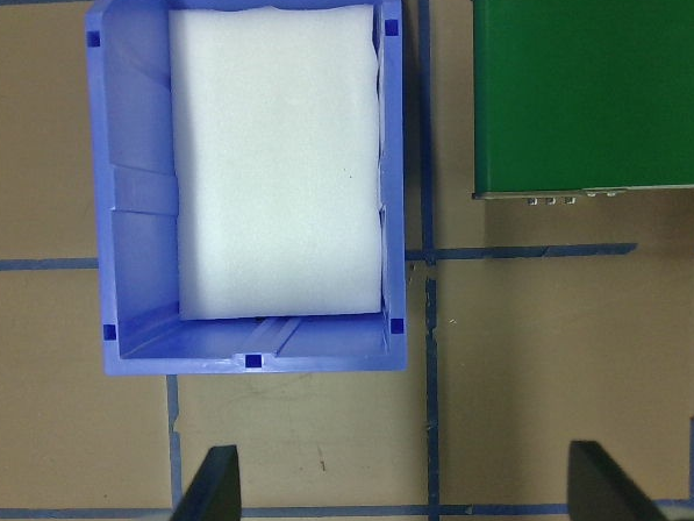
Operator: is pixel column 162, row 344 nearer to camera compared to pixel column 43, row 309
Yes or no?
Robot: Yes
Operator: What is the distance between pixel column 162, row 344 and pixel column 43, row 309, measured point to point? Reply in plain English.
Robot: Straight-line distance, pixel column 162, row 344 to pixel column 43, row 309: 18.4 centimetres.
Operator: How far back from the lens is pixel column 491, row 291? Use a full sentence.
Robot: Pixel column 491, row 291 is at a depth of 48.0 centimetres.
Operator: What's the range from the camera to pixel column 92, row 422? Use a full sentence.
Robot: The distance between the camera and pixel column 92, row 422 comes out to 51.1 centimetres.
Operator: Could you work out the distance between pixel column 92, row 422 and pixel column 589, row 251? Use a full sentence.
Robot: Between pixel column 92, row 422 and pixel column 589, row 251, the distance is 48.4 centimetres.
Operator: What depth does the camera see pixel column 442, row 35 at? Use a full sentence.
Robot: The distance between the camera and pixel column 442, row 35 comes out to 46.7 centimetres.
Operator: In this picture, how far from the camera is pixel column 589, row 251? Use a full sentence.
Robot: The z-distance from the camera to pixel column 589, row 251 is 47.2 centimetres.
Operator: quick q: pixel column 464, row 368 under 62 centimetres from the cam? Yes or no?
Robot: Yes
